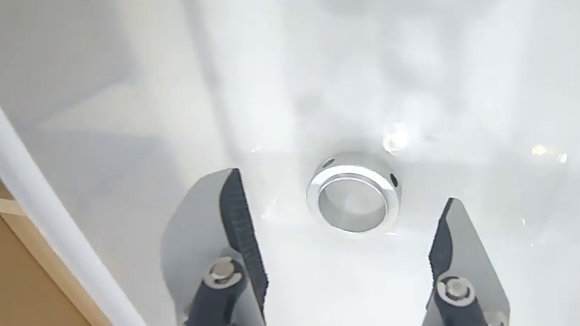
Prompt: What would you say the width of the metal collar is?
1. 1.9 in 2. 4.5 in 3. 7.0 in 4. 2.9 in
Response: 1

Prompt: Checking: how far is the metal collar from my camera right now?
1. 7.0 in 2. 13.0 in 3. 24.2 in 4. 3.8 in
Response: 1

